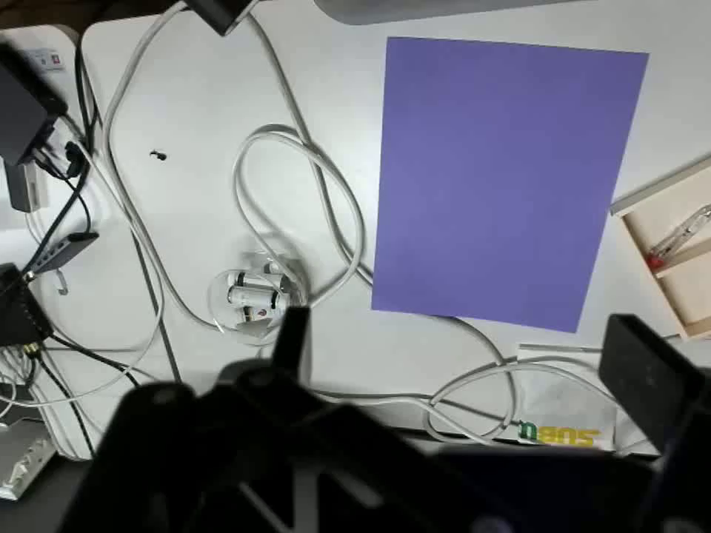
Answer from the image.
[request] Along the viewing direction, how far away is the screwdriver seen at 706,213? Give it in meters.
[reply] 0.569m.
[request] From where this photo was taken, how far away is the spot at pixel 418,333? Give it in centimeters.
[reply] 73.3cm.
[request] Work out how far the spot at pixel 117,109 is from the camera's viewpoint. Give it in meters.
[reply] 0.699m.
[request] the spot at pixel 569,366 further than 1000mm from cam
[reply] No.
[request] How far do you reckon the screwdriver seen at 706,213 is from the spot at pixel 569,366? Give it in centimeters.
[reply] 24.1cm.
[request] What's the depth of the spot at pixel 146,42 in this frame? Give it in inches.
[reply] 25.4in.
